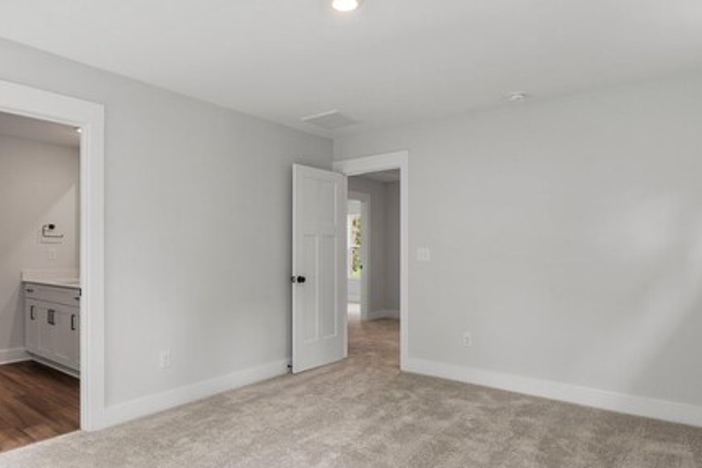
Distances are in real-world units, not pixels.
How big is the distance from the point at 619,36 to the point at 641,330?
2.02 metres

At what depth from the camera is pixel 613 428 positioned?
327 centimetres

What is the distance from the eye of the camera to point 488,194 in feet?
14.1

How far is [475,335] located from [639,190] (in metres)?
1.71

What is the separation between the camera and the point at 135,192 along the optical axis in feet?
11.1

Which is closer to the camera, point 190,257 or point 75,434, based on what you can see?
point 75,434

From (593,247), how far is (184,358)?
3.26 metres

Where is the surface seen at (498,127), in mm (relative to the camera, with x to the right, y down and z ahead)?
(1249, -902, 4241)

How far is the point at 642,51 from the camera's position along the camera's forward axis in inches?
120

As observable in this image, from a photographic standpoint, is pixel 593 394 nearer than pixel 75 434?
No

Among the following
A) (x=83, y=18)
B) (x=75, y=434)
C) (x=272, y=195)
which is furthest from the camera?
(x=272, y=195)

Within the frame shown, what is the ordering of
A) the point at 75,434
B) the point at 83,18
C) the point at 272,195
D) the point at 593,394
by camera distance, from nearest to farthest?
the point at 83,18 < the point at 75,434 < the point at 593,394 < the point at 272,195

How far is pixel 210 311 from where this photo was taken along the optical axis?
391 cm

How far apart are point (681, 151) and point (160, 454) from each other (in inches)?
154

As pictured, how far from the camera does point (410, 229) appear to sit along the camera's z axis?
4740mm

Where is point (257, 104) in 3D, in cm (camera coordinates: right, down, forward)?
(-78, -107, 403)

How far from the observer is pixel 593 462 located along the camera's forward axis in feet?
8.97

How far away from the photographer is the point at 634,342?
3561 mm

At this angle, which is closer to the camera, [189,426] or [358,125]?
[189,426]

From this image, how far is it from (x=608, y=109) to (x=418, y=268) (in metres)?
2.03

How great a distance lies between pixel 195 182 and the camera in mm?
3818

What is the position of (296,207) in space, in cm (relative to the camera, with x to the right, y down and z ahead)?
(-52, -25, 457)

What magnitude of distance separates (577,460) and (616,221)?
70.1 inches
